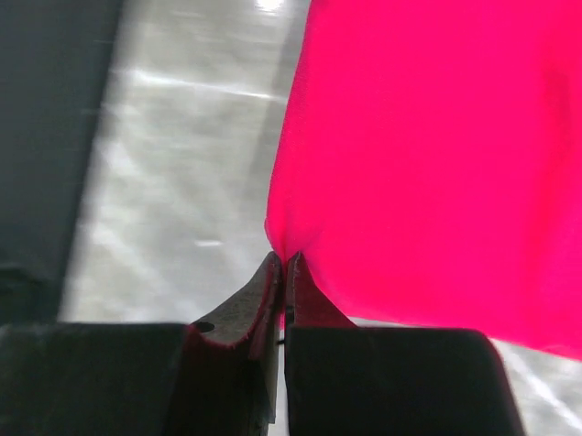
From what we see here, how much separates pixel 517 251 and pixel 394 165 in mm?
84

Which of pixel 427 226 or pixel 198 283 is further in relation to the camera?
pixel 198 283

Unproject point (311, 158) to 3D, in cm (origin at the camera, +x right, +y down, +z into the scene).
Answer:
(1.0, -2.9, 17.7)

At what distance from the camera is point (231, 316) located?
82 mm

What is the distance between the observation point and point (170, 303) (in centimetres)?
23.1

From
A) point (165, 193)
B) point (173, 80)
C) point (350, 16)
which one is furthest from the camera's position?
point (165, 193)

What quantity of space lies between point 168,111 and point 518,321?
22.5 cm

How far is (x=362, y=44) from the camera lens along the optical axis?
161mm

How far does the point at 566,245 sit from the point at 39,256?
304 millimetres

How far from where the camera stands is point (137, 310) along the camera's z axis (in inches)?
9.26

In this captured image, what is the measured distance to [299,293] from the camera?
0.320ft

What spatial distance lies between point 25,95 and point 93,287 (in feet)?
0.39

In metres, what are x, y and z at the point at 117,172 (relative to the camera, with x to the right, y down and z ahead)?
(-0.098, -0.026, 0.204)

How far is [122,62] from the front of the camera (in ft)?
0.60

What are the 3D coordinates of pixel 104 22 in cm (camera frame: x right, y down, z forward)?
(-9.2, -9.6, 17.7)

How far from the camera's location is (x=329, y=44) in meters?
0.16

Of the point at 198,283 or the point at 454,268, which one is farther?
the point at 198,283

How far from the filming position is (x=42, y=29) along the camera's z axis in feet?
0.59

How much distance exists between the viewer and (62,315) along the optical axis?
0.793ft

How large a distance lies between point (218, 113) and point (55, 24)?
0.09 metres

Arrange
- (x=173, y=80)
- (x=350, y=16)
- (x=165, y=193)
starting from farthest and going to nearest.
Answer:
1. (x=165, y=193)
2. (x=173, y=80)
3. (x=350, y=16)

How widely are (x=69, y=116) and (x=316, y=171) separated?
0.447 ft
